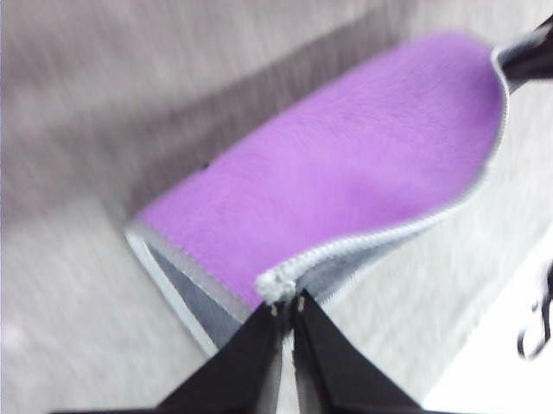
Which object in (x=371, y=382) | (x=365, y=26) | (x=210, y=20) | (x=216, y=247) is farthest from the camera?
(x=365, y=26)

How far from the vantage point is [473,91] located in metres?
0.238

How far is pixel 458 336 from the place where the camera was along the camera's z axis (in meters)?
0.390

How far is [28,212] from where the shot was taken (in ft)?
0.512

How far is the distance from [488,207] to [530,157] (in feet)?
0.313

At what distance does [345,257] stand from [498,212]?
1.095 ft

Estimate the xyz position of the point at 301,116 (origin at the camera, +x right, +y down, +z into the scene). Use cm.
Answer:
(0.8, -5.1, 22.1)

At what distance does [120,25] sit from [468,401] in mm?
471

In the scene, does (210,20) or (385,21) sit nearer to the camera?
(210,20)

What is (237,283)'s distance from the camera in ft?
0.513

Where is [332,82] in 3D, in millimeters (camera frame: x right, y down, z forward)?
(27, -77, 243)

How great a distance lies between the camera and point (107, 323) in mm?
181

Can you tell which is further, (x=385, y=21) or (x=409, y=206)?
(x=385, y=21)

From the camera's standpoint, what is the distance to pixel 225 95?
200mm

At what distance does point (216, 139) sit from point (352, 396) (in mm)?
154

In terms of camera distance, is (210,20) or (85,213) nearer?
(85,213)

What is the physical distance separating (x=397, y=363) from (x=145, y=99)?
285mm

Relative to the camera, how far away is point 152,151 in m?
0.182

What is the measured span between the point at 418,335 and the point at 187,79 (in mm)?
286

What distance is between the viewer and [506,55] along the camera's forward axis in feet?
0.801

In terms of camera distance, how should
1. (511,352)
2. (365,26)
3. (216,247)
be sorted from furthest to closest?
1. (511,352)
2. (365,26)
3. (216,247)

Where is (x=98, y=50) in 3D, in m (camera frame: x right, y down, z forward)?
(-0.078, -0.065, 0.164)

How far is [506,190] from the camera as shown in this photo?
409mm
